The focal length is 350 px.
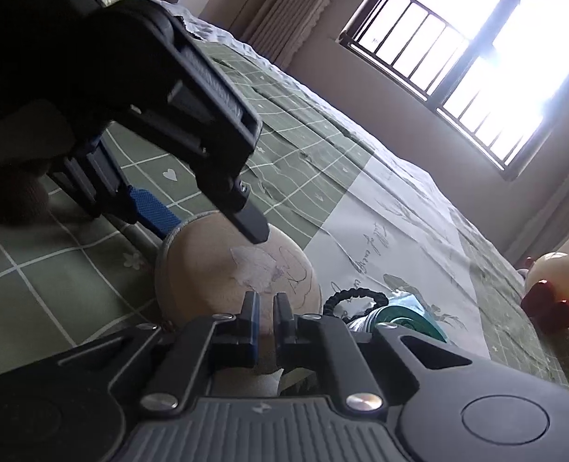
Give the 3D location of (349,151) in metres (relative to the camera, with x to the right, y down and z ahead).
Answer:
(0.141, -0.170, 0.732)

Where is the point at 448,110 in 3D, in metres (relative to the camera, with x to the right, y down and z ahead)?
(1.029, -0.733, 1.891)

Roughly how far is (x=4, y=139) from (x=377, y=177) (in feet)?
2.278

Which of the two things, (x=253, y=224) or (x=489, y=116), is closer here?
(x=253, y=224)

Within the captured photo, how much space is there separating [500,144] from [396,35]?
3.099 ft

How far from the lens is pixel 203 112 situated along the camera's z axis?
0.130 m

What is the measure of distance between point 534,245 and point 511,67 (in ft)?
3.631

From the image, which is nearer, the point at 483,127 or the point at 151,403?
the point at 151,403

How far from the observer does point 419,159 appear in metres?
1.985

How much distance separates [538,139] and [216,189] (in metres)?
2.300

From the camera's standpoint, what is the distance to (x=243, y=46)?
114.7 cm

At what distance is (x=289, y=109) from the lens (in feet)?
2.347

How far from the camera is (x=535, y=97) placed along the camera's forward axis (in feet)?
5.440

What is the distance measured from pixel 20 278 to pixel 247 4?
89.96 inches

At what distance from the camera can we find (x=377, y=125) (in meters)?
2.006

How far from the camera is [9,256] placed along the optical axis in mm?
132

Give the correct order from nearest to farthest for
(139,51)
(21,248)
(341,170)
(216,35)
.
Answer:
1. (139,51)
2. (21,248)
3. (341,170)
4. (216,35)

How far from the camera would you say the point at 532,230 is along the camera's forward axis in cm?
172.3

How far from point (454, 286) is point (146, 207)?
0.480 m

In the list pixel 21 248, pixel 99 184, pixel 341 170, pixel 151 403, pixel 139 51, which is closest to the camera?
pixel 151 403

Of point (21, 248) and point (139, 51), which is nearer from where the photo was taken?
point (139, 51)

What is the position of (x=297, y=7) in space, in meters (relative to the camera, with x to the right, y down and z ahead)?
(0.100, -1.356, 1.803)

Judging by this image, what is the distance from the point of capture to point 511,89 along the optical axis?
1708 millimetres
